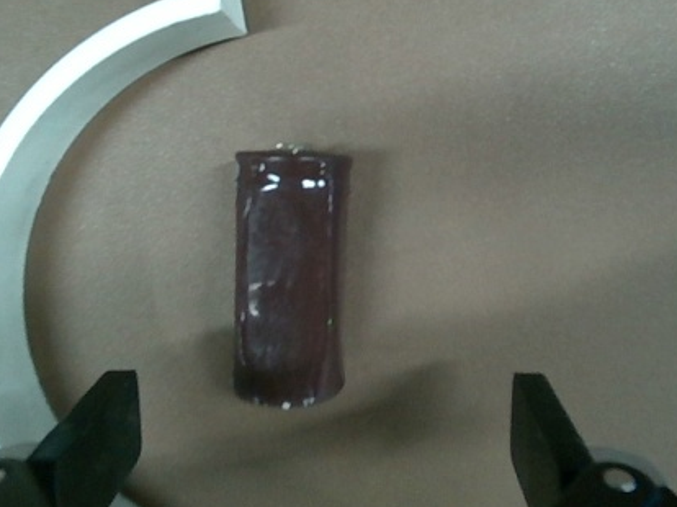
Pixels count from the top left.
**Question:** What's the distance from my viewpoint to the white bracket at (17,228)? Tell me briefly. Write 'N/A' for anything that's not in the picture.
**Answer:** 17.0 centimetres or so.

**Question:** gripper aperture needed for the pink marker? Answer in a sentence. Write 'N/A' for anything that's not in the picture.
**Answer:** N/A

